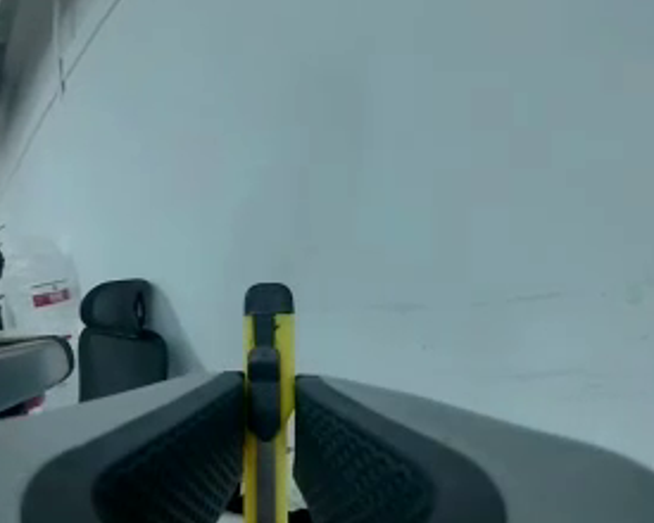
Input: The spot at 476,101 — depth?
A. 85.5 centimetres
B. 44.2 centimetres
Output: B
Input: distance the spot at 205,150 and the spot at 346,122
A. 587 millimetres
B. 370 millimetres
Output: B
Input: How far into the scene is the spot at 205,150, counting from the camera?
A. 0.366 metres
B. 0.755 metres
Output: B
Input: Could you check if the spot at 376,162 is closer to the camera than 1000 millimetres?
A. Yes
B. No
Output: A
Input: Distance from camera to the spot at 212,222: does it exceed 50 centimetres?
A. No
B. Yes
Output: B
